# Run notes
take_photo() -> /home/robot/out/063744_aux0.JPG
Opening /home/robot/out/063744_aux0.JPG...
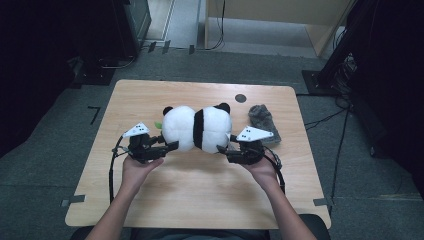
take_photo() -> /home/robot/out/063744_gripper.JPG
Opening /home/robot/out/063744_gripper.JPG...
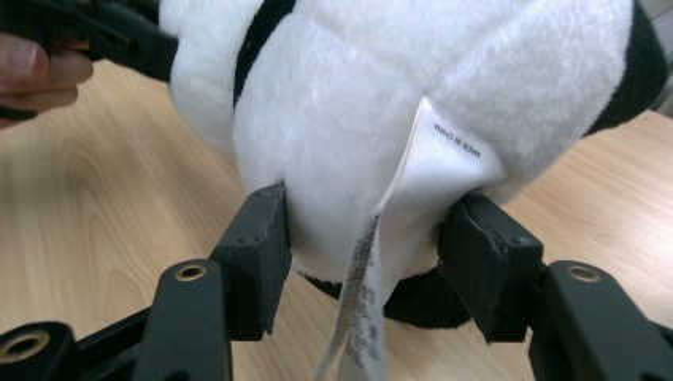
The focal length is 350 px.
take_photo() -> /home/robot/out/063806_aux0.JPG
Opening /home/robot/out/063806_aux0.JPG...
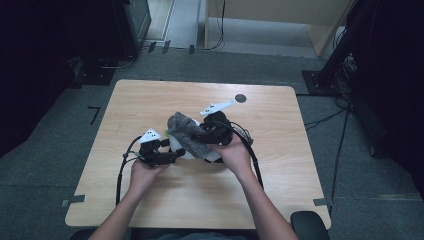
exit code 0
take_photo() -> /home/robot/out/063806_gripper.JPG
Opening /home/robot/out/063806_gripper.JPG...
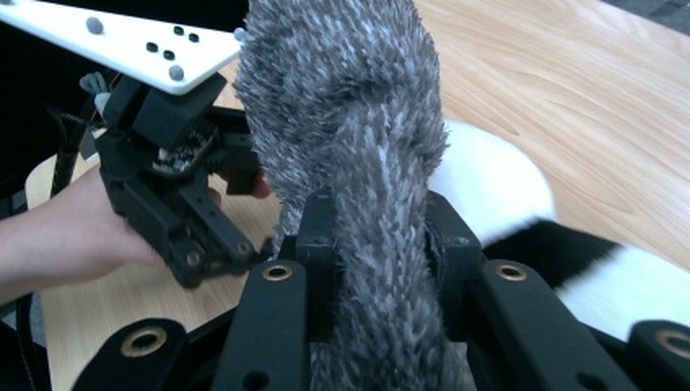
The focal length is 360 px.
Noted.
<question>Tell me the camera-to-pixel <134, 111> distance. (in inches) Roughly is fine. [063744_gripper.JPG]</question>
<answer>14</answer>
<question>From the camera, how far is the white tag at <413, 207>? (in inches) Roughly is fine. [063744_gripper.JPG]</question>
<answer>3</answer>
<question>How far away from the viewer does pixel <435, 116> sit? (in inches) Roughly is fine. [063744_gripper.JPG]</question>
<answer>3</answer>
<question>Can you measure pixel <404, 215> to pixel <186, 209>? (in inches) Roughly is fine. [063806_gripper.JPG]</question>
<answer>5</answer>
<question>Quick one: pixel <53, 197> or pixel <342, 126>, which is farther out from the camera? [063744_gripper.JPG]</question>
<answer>pixel <53, 197></answer>
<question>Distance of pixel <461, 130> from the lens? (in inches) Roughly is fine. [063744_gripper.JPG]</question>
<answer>3</answer>
